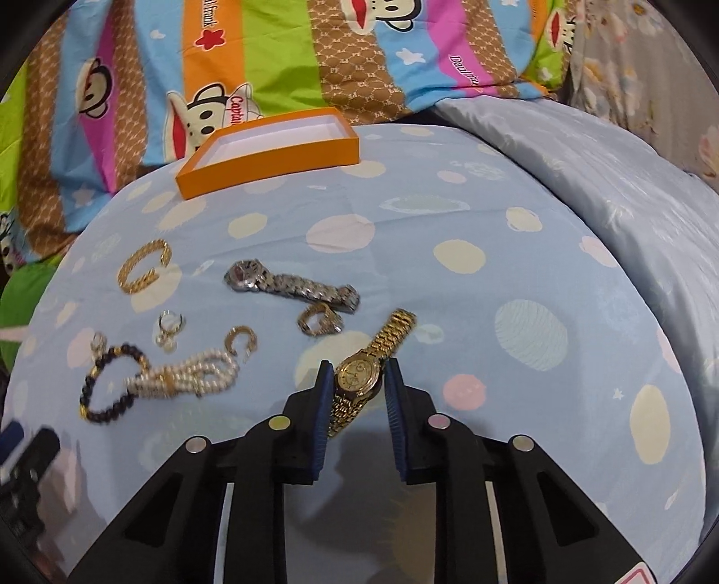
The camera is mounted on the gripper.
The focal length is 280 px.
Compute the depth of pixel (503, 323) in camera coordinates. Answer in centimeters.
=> 14.1 centimeters or so.
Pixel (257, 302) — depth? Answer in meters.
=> The camera is 0.158 meters from pixel (257, 302).
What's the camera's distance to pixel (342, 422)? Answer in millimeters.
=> The depth is 112 millimeters.
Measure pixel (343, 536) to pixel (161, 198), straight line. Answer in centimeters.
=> Close to 39.0 centimeters.
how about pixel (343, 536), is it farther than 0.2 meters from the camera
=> no
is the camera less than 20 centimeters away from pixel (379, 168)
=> no
